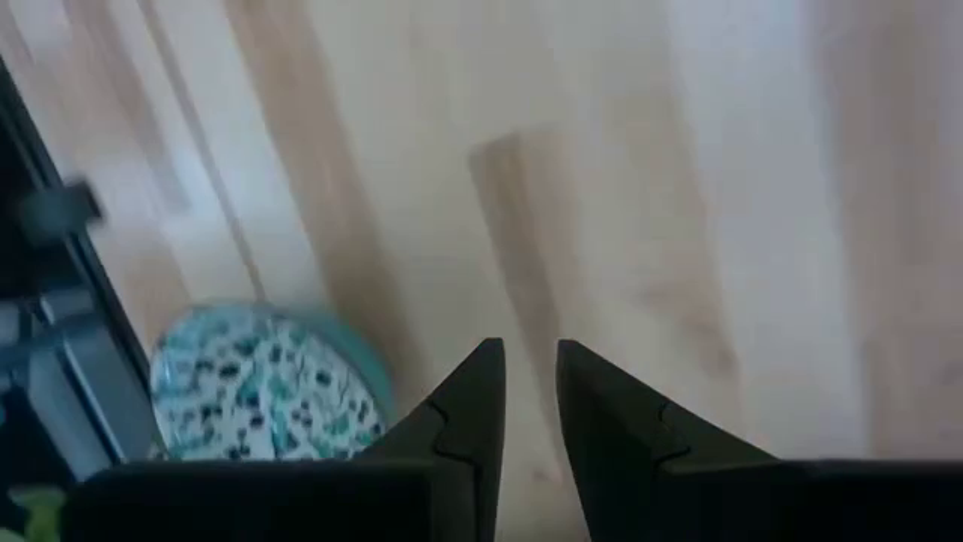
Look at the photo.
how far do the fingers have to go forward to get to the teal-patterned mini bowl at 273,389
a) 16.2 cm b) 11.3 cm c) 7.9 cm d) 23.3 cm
b)
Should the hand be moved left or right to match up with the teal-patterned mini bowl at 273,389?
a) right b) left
b)
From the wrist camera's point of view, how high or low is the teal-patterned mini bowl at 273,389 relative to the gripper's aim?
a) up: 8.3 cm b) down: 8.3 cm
b)
